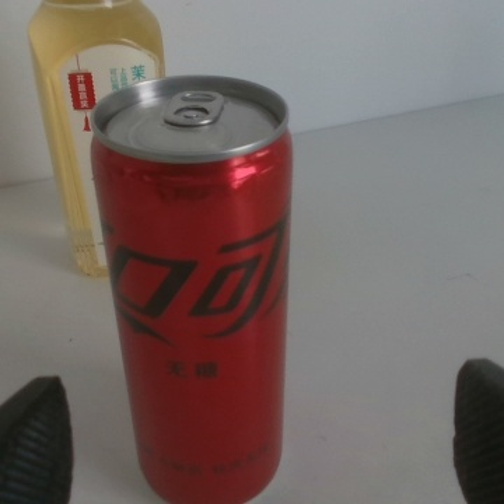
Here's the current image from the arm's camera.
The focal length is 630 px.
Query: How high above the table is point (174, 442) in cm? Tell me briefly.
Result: Relative to the table, the height of point (174, 442) is 4.1 centimeters.
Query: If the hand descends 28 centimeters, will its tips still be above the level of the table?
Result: no
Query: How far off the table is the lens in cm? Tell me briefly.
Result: The lens's height over the table is 21.0 centimeters.
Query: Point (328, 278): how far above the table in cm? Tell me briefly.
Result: Measured up from the table, point (328, 278) is at 0.0 centimeters.
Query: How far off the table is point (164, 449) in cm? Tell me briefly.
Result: Relative to the table, the height of point (164, 449) is 3.5 centimeters.
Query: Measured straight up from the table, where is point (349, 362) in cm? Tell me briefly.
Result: Relative to the table, the height of point (349, 362) is 0.0 centimeters.
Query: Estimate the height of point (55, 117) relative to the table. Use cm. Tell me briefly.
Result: Point (55, 117) is 10.2 centimeters above the table.
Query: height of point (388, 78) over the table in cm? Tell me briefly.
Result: Point (388, 78) is 4.2 centimeters above the table.
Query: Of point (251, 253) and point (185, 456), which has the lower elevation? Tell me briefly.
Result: Of point (251, 253) and point (185, 456), point (185, 456) is lower.
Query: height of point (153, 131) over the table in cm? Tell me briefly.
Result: Point (153, 131) is 14.5 centimeters above the table.
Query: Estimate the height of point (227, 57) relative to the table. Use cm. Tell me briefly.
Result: Measured up from the table, point (227, 57) is at 7.5 centimeters.
